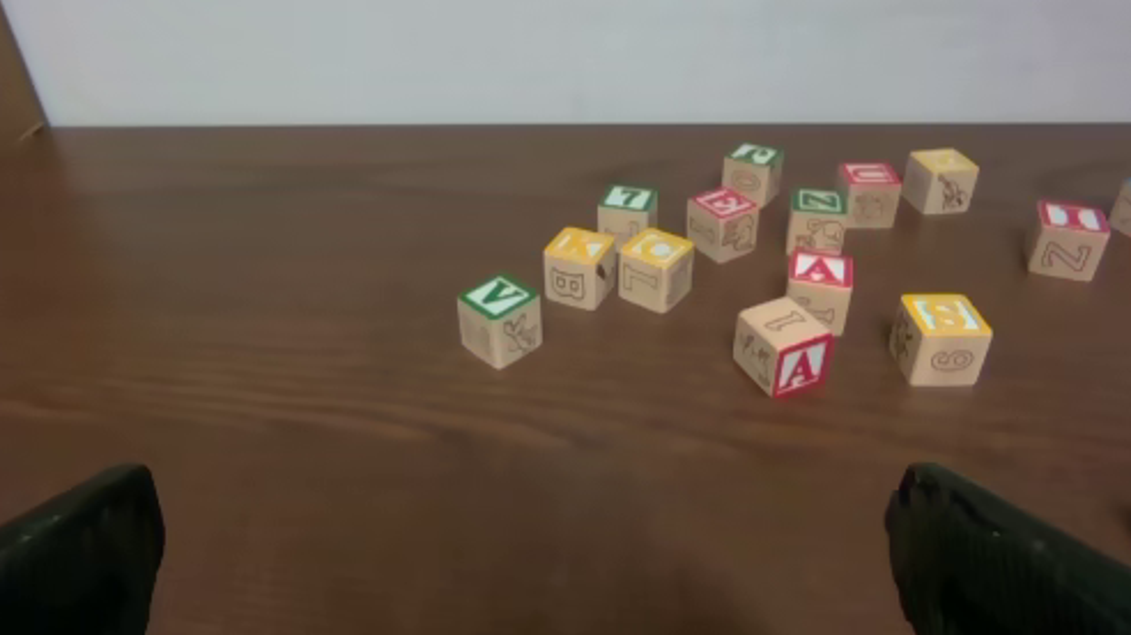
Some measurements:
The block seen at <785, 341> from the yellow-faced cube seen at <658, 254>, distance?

approx. 8.5 centimeters

